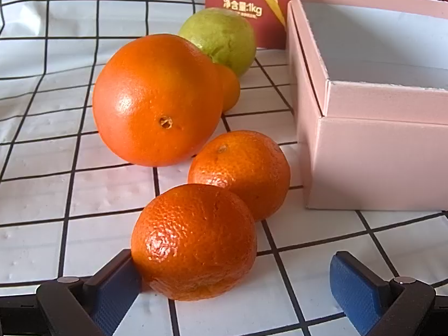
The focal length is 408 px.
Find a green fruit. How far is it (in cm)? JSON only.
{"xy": [218, 39], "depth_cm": 26.2}
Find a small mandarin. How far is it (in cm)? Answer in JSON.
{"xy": [194, 241], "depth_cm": 12.7}
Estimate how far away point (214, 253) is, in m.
0.128
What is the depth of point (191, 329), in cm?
14.1
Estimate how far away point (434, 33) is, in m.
0.315
